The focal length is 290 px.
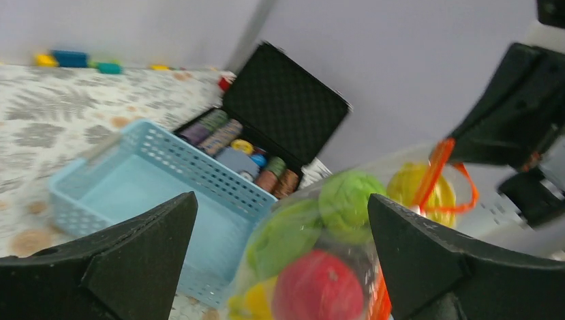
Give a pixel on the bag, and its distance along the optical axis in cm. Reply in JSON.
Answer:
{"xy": [315, 269], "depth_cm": 23.9}

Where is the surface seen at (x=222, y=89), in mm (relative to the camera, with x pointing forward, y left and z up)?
(918, 187, 219)

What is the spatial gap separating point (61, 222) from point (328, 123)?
0.601 meters

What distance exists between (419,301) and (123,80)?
30.19 inches

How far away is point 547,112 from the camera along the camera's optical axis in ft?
0.821

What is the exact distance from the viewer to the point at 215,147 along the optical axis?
63.4 cm

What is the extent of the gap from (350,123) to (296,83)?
0.783 feet

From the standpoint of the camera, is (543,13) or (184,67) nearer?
(543,13)

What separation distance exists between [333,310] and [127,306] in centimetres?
17.1

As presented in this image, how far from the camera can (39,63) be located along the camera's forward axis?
0.588m

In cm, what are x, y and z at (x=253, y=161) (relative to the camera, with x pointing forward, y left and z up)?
(71.4, 6.9, -0.3)

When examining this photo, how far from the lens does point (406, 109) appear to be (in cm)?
81.7

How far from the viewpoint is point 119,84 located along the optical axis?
67.2 centimetres

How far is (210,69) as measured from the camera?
3.200ft

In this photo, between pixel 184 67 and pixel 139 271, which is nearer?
pixel 139 271

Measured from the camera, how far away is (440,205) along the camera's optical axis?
254 mm

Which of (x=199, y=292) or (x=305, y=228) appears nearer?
(x=305, y=228)

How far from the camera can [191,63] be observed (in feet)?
3.043
